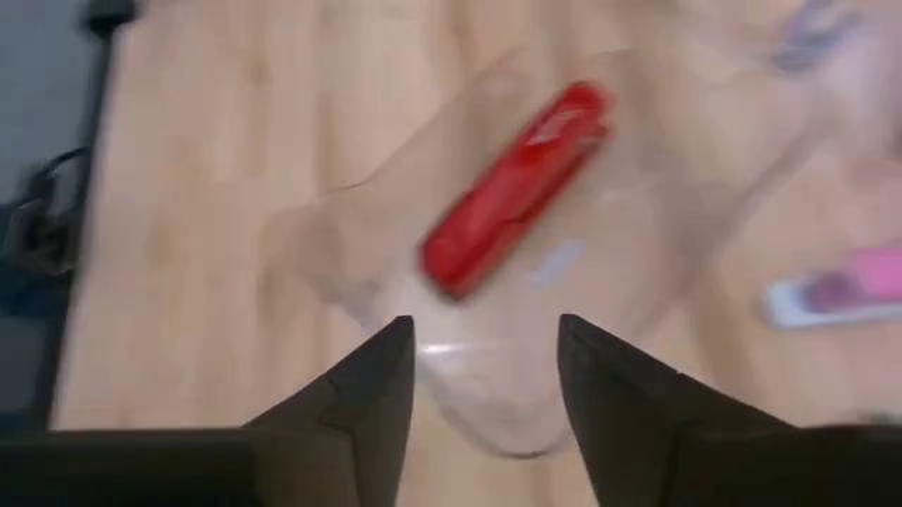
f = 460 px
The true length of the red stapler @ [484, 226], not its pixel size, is 17 cm.
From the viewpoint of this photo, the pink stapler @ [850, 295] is 24 cm away.
